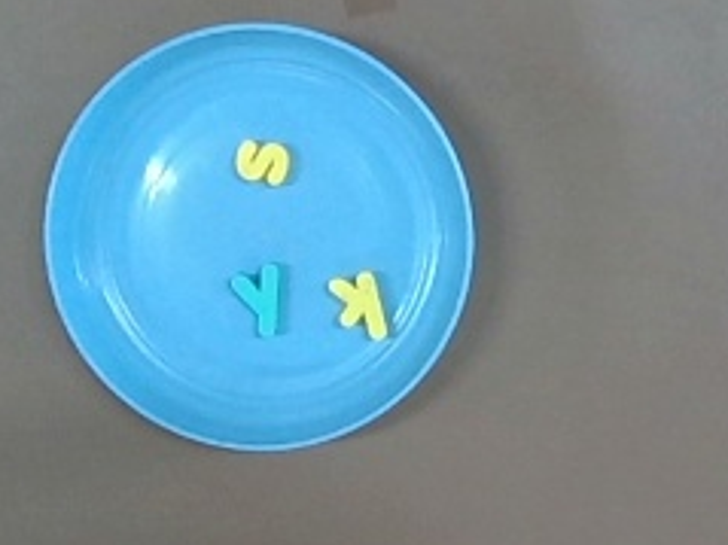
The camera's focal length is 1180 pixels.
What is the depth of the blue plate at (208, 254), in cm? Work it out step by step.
Real span ≈ 19.7 cm
Edge pixels: (47, 237), (473, 237)
Span in pixels = 473 - 47 = 426 px
Distance from the camera = focal length · real span / span in pixels = 1180 · 19.7 / 426 = 54.6 cm
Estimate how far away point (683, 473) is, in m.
0.580
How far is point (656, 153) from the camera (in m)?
0.566
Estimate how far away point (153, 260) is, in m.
0.564
